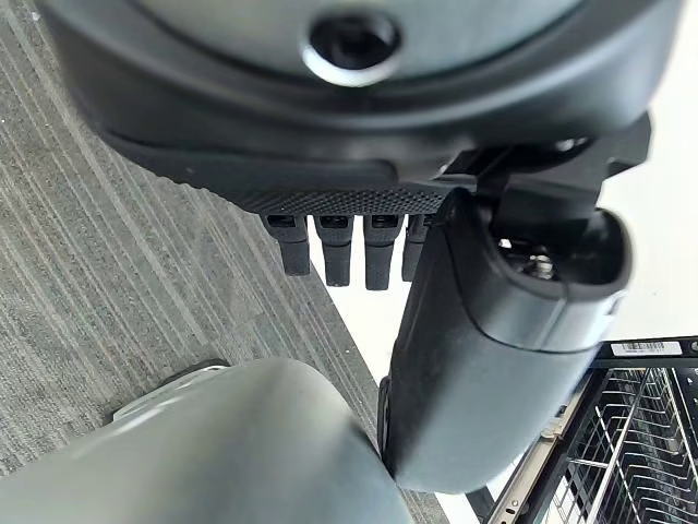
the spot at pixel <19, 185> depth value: 47.5 centimeters.
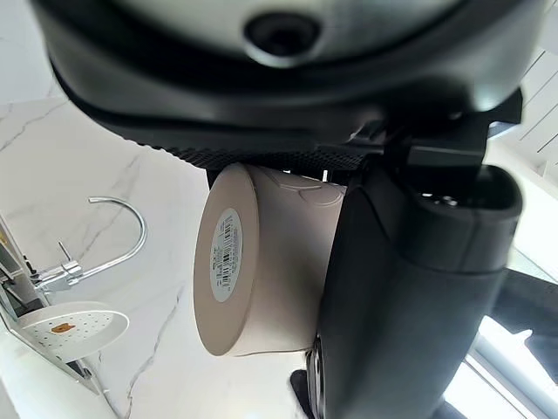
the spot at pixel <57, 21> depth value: 3.9 centimeters.
